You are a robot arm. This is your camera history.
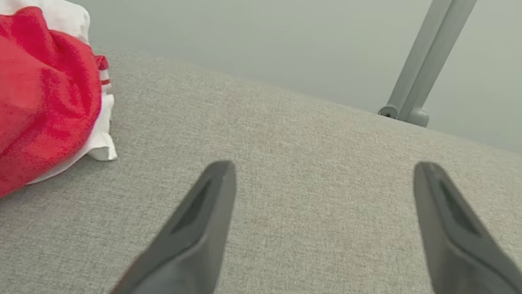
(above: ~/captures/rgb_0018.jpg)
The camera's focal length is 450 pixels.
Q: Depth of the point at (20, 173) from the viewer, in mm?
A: Its depth is about 232 mm.
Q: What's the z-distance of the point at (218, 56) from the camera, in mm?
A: 640 mm.
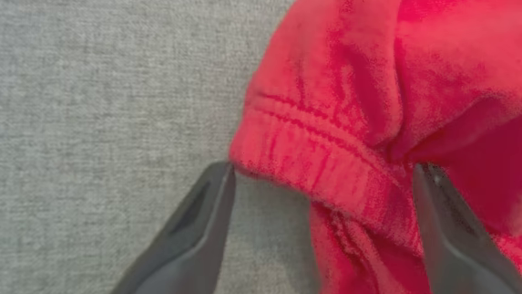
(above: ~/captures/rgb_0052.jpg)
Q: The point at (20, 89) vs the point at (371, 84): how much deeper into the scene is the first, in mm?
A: About 27 mm.
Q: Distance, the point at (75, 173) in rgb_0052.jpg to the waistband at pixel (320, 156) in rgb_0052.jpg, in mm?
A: 66 mm
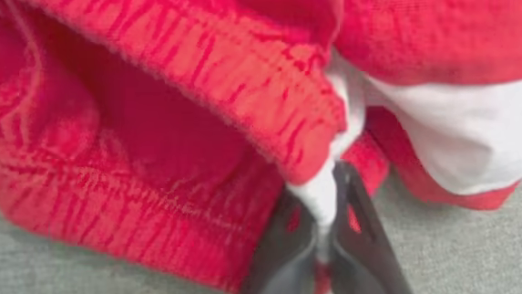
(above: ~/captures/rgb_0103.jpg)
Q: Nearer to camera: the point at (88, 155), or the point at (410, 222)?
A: The nearer one is the point at (88, 155).
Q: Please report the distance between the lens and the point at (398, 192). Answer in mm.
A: Estimated at 139 mm.
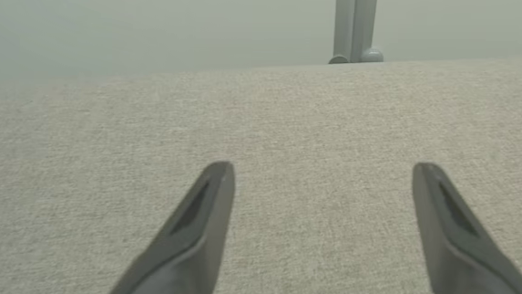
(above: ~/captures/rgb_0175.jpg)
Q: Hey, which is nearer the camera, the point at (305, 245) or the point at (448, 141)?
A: the point at (305, 245)
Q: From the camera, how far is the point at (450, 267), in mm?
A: About 82 mm from the camera.
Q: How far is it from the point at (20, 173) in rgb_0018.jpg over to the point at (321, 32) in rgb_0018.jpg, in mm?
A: I'd say 458 mm.
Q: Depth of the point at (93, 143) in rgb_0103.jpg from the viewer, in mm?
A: Its depth is about 104 mm.
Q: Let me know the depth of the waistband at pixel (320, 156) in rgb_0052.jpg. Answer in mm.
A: Maybe 108 mm.
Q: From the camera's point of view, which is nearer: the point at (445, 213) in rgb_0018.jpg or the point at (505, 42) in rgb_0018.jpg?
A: the point at (445, 213) in rgb_0018.jpg
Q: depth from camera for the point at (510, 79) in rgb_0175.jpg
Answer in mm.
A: I'd estimate 341 mm.
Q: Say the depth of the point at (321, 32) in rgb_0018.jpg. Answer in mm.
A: I'd estimate 606 mm.
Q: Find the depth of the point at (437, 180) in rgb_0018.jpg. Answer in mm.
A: Roughly 99 mm from the viewpoint.
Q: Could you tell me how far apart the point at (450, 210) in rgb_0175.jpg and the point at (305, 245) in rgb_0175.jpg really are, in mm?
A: Approximately 121 mm.
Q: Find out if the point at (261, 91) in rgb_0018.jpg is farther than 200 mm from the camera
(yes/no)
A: Yes
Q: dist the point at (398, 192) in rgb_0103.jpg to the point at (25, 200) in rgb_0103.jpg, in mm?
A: 102 mm or so.
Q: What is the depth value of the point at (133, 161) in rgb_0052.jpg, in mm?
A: 129 mm.
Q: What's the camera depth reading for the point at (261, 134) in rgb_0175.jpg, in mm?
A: 279 mm from the camera.
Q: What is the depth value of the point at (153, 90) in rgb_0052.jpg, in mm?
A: About 137 mm.
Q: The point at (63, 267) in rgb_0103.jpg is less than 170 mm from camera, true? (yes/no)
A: Yes
